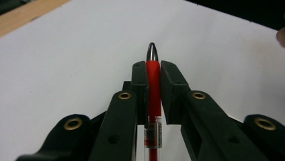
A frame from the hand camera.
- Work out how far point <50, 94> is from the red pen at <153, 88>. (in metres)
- 0.170 metres
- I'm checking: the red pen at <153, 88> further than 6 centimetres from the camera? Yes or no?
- yes
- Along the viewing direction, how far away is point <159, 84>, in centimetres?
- 9.3 centimetres
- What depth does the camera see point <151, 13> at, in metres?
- 0.327 metres
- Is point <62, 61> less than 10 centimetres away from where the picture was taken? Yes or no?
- no
